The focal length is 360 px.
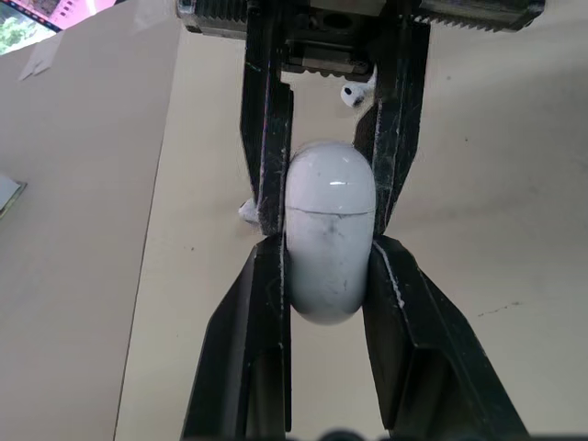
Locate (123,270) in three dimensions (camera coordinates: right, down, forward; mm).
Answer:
(-123, 37, 259)

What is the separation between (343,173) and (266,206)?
30 millimetres

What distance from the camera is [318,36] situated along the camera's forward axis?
0.389 feet

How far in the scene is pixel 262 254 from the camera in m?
0.078

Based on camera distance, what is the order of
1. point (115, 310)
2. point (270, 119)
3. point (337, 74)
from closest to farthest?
1. point (270, 119)
2. point (337, 74)
3. point (115, 310)

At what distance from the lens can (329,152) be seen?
0.081m

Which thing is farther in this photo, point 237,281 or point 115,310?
point 115,310

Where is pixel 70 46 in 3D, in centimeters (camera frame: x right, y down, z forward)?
(-32.6, -25.2, 52.1)

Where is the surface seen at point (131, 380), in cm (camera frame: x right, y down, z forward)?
(-9.6, 9.5, 21.1)

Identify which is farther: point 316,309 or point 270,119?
point 270,119

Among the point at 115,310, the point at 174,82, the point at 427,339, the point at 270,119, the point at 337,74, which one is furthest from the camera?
the point at 174,82

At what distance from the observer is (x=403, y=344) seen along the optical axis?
6.2cm

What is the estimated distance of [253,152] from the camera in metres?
0.102

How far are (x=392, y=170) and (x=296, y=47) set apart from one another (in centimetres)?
5.8

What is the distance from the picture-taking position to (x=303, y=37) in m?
0.120

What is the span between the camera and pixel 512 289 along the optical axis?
16.5 cm

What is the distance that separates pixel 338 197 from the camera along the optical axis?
7.7 centimetres

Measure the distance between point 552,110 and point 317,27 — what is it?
166 millimetres

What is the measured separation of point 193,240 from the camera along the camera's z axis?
0.826ft

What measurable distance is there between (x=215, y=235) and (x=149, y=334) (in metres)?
0.075

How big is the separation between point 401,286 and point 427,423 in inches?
0.96

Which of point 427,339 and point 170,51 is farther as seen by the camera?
point 170,51

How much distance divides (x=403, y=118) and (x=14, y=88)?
0.607m
